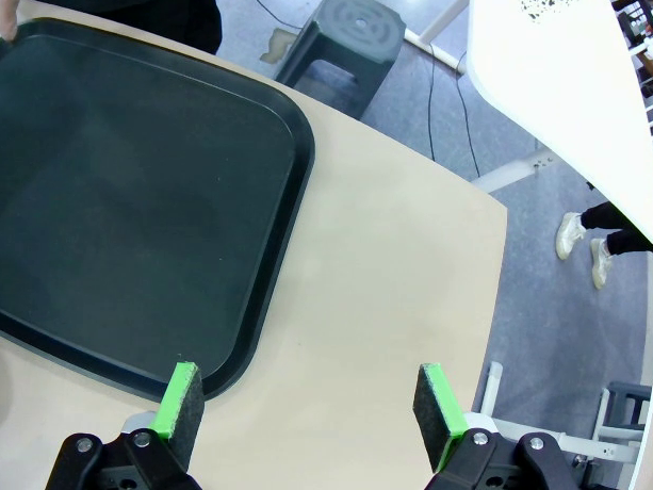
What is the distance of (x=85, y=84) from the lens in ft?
0.878

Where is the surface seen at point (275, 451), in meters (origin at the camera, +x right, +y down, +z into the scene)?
(-0.040, 0.163, 0.273)

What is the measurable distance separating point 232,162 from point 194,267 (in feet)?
0.298

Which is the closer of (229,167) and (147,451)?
(147,451)

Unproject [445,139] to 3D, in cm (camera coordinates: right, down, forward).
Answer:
(48.7, -43.3, 148.3)

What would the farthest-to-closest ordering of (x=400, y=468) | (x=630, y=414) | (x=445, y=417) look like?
(x=630, y=414) > (x=400, y=468) > (x=445, y=417)

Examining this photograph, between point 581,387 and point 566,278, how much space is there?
22.07 inches

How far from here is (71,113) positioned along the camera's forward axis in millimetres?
260

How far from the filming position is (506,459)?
0.078 m

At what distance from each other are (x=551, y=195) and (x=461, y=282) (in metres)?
1.643

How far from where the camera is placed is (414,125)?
4.729 feet

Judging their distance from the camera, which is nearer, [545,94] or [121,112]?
[121,112]

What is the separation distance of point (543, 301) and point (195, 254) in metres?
1.632

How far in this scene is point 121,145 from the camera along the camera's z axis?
0.894 feet

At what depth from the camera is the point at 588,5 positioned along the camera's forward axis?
53.5 centimetres

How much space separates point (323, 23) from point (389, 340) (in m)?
0.896

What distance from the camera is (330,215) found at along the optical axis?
32.7 centimetres

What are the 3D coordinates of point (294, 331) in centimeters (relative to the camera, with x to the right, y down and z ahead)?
(-2.5, 6.8, 29.8)

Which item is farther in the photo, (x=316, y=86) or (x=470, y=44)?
(x=316, y=86)

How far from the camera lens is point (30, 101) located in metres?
0.246

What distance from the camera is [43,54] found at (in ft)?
0.834

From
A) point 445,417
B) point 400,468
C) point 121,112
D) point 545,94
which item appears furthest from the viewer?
point 545,94

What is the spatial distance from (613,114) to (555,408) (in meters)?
1.406
